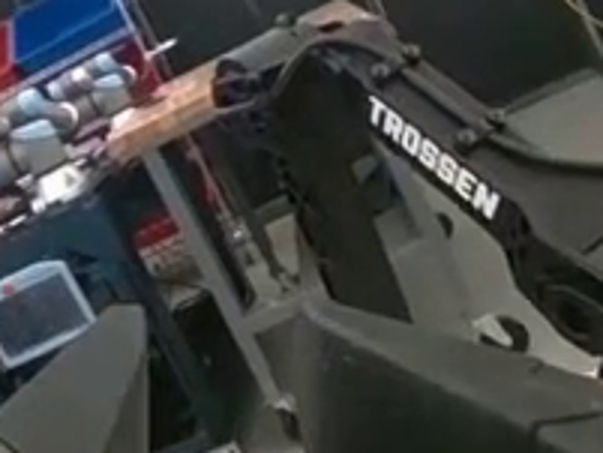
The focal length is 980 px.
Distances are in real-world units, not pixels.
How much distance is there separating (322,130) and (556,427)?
538 millimetres

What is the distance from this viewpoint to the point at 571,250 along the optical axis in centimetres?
47.2

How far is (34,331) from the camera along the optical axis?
2.577m

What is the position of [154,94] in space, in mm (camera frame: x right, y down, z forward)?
(-523, -464, 3357)

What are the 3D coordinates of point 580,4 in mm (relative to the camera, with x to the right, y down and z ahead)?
(1269, -1045, 4773)

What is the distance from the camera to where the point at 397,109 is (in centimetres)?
53.3

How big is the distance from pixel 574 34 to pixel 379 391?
498.4cm

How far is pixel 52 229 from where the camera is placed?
252.7cm

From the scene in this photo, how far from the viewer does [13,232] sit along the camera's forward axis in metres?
2.518

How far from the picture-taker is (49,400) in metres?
0.079

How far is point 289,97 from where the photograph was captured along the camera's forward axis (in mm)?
583

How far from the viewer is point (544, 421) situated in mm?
70

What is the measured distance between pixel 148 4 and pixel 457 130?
4398 mm

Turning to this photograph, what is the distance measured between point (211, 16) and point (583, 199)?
4.396 metres

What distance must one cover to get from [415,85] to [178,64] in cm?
434.7

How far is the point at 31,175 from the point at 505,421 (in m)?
2.638

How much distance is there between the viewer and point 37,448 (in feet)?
0.232

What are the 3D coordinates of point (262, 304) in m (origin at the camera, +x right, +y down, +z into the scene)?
(-0.123, 0.218, 2.791)
